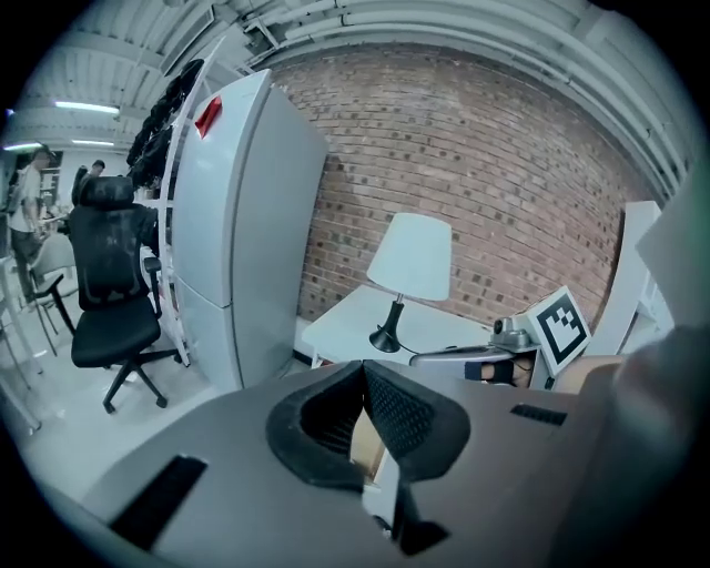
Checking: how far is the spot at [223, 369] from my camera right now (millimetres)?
649 mm
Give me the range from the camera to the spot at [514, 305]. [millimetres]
770 mm
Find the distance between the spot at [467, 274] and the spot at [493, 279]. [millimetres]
157 mm
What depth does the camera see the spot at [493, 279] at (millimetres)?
784 mm
